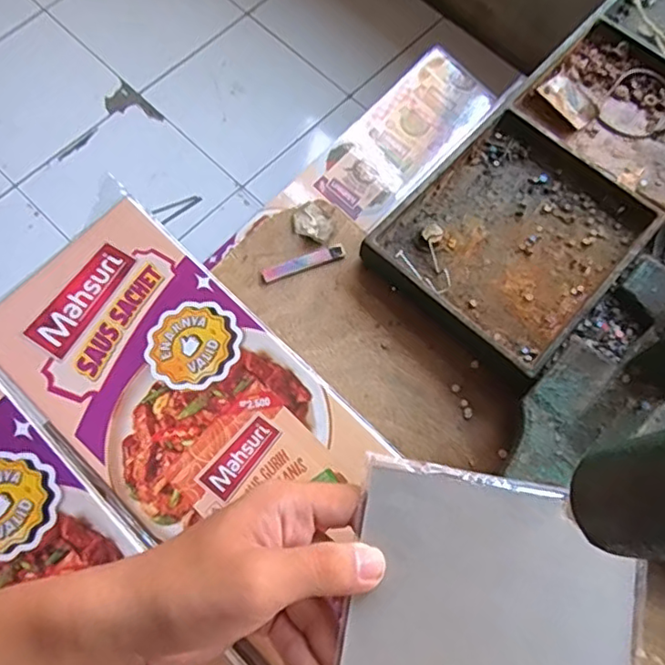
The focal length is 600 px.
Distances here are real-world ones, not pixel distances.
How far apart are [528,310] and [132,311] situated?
9.66 inches

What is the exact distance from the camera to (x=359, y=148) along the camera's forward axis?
3.071 ft

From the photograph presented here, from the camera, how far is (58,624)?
0.818ft

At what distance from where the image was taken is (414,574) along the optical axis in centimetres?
27.4

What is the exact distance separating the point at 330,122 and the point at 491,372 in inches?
43.48

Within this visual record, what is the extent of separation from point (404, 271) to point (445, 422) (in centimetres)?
9.5

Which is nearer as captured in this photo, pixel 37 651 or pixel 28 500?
pixel 37 651

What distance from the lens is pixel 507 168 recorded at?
406 millimetres

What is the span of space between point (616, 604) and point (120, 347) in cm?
29.7

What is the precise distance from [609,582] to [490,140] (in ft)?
0.919

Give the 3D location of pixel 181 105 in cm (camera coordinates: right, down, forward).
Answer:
(-33.7, -50.8, 134.2)

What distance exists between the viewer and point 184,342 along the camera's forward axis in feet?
1.203

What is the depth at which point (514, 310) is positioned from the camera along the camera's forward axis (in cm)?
37.2

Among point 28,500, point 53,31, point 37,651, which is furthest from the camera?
point 53,31

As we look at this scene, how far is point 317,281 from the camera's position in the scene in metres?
0.387

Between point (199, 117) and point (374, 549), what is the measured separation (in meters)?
1.250

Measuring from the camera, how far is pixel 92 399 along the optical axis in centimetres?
35.9

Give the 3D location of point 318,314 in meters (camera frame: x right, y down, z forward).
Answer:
(-0.009, -0.011, 0.381)

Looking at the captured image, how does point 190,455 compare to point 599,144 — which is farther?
point 599,144

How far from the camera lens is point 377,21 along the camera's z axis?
144.0cm

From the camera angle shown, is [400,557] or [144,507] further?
[144,507]

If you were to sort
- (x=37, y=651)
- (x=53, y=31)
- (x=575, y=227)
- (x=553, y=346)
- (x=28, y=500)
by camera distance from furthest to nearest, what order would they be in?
(x=53, y=31) → (x=575, y=227) → (x=553, y=346) → (x=28, y=500) → (x=37, y=651)

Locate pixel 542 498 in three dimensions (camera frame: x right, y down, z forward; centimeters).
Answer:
(9.8, 7.8, 28.0)
